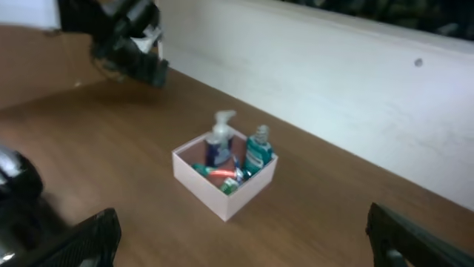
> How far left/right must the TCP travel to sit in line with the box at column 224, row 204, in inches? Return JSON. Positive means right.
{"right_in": -1.0}
